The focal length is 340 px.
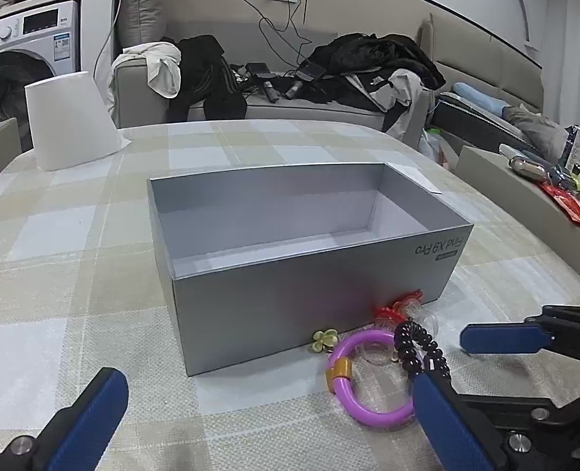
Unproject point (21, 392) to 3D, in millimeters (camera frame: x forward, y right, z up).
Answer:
(115, -137, -75)

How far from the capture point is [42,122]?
312 mm

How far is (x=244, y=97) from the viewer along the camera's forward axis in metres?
1.195

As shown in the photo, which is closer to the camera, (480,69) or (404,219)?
(404,219)

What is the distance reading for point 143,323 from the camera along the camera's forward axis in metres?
0.172

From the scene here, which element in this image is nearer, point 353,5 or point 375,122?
point 375,122

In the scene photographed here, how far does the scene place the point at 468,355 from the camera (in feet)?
0.598

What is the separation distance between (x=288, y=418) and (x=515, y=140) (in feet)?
6.506

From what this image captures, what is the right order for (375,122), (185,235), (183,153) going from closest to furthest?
(185,235), (183,153), (375,122)

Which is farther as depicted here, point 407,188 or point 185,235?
point 407,188

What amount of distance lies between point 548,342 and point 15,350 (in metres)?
0.309

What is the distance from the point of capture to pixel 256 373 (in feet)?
0.514

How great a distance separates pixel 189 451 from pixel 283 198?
17.2 cm

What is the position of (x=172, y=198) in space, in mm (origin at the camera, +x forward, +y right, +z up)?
(197, -72, 24)

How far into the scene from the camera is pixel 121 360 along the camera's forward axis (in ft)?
0.488

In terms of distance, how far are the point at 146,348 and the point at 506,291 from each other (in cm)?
28.5

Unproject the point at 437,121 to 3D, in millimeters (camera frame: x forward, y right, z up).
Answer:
(2037, 1005, 801)

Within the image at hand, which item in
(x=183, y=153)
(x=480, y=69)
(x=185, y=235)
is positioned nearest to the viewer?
(x=185, y=235)

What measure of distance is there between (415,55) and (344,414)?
5.569 feet

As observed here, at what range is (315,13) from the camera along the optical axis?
167.2cm

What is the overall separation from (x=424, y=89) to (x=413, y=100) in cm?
13.3

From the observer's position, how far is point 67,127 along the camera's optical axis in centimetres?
33.3

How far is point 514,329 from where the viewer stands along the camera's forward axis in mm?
160
